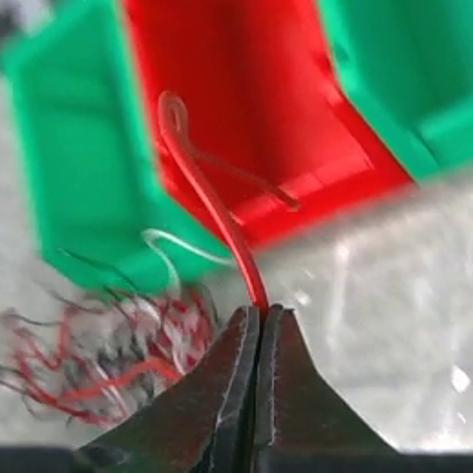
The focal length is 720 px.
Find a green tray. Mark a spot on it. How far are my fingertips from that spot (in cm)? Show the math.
Where the fingertips would meet: pixel (263, 327), depth ≈ 14.9 cm
Green tray: pixel (99, 196), depth ≈ 50.3 cm
Forward = object depth − fingertip depth = 50.3 − 14.9 = 35.4 cm
Right of the fingertips ≈ -12.8 cm
Down from the fingertips ≈ -4.7 cm
Straight-line distance = √(forward² + right² + down²) = √(35.4² + (-12.8)² + (-4.7)²) = 37.9 cm
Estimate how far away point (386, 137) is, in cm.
32.8
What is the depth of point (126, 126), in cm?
51.9
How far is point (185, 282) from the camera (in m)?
0.480
